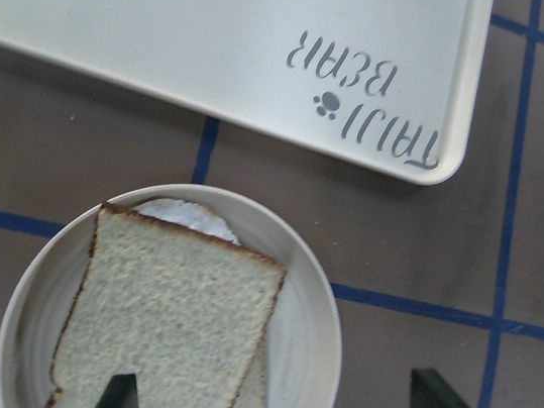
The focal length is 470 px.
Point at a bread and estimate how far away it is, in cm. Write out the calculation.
Location: (175, 304)
Endpoints: (69, 314), (248, 370)
Apparent size = sqrt((248 - 69)^2 + (370 - 314)^2) = 188 px
Real size: about 10.2 cm
Distance = focal length * real size / apparent size = 470 * 10.2 / 188 = 25.5 cm
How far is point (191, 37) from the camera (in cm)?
31.4
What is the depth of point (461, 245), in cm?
35.1
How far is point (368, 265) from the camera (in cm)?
33.2
